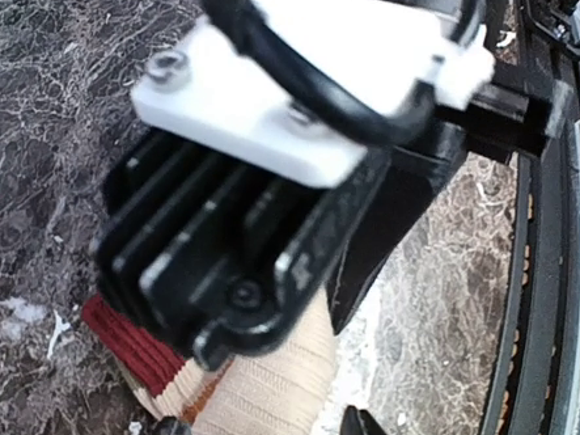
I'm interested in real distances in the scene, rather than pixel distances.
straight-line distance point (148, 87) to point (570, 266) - 0.264 meters.
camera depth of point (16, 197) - 0.161 meters.
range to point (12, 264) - 0.150 meters.
